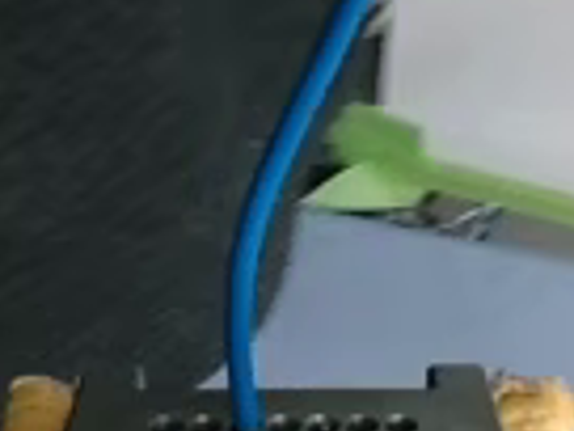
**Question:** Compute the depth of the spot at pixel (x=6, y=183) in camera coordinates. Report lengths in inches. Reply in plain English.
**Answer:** The distance between the lens and the spot at pixel (x=6, y=183) is 20.3 inches.

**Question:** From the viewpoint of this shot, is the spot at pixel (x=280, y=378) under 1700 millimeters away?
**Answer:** Yes

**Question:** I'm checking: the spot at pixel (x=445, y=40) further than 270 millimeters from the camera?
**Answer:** Yes

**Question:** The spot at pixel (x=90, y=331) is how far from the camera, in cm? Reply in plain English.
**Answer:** In camera coordinates, the spot at pixel (x=90, y=331) has a depth of 56.0 centimeters.

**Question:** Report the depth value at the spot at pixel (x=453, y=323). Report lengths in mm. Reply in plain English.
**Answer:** From where the picture was taken, the spot at pixel (x=453, y=323) is about 762 millimeters away.

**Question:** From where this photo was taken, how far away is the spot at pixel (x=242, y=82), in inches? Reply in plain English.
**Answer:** The spot at pixel (x=242, y=82) sits 24.4 inches from the camera.

